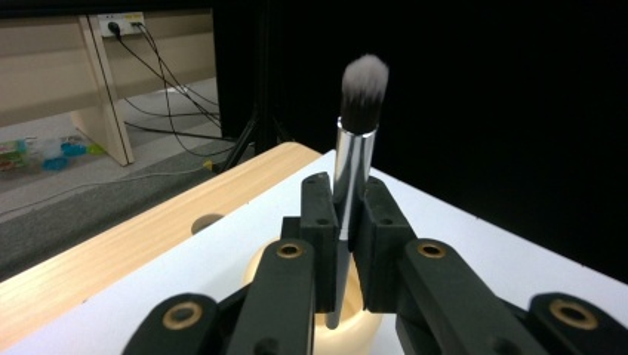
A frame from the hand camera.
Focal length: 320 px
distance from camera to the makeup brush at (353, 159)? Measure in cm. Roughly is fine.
Somewhere near 8 centimetres.

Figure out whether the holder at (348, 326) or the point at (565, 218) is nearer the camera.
The holder at (348, 326) is in front.

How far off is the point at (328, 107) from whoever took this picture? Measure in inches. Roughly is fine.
Estimated at 47 inches.

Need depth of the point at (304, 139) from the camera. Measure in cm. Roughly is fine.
Its depth is about 134 centimetres.

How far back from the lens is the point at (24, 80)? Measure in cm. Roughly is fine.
115 centimetres, roughly.

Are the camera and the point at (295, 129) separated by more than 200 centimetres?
No.

